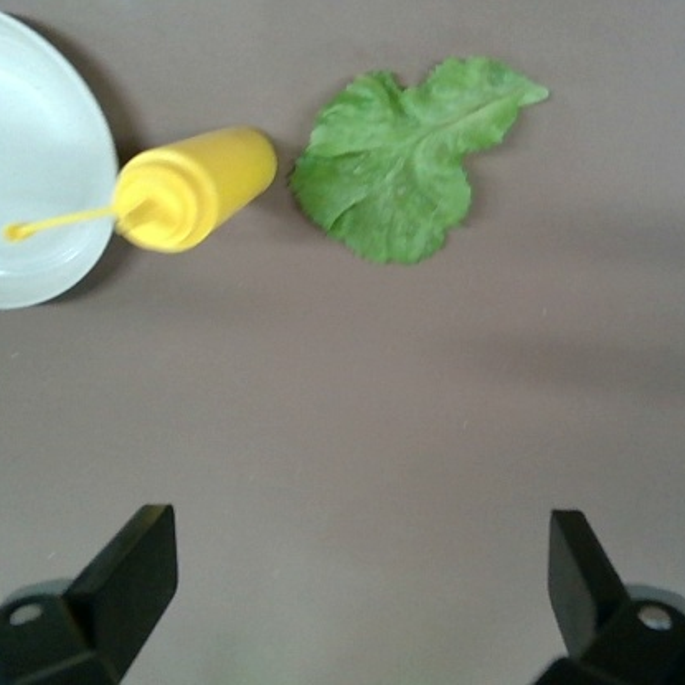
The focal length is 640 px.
Prompt: If the lettuce leaf @ (403,157) and the yellow bottle @ (192,187) were packed into a tray keeping their left-to-right order from the photo, which end would the yellow bottle @ (192,187) go in, right or left?
Options: right | left
Response: left

Prompt: On which side should I place a label so it stays clear of the yellow bottle @ (192,187), left or right?
Options: right | left
Response: right

